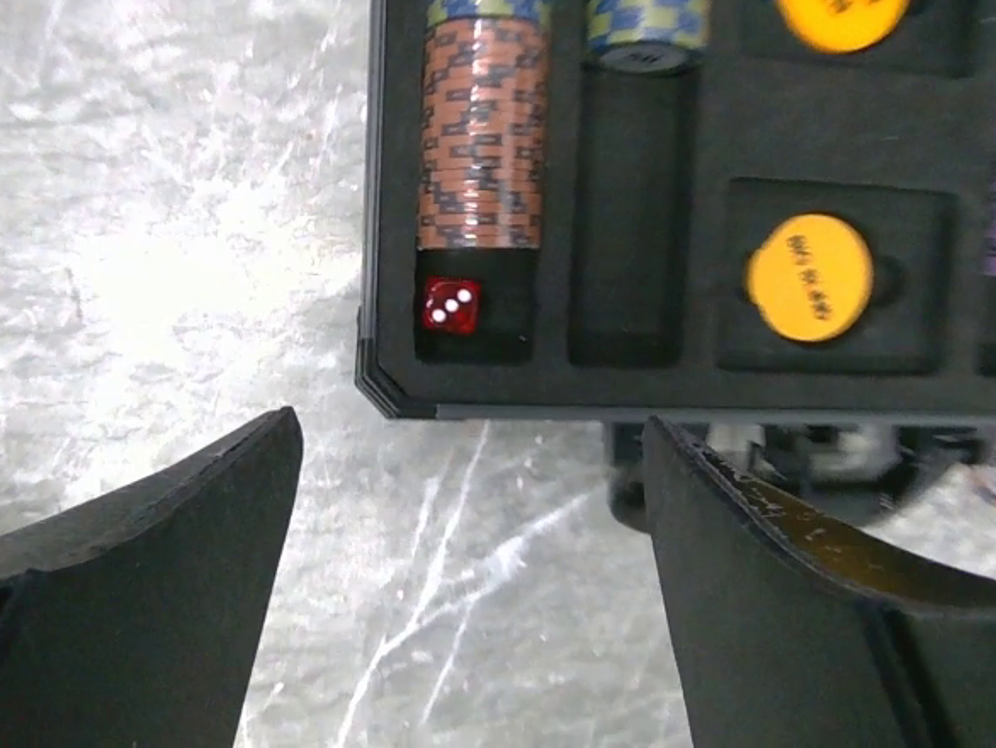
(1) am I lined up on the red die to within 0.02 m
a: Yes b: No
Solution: b
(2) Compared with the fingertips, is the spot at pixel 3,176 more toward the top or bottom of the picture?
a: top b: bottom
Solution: a
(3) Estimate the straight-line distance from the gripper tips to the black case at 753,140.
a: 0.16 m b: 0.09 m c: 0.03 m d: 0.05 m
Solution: a
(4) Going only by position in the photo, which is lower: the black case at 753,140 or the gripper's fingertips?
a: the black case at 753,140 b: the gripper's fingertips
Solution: b
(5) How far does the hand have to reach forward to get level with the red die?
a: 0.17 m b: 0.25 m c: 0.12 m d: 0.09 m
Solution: d
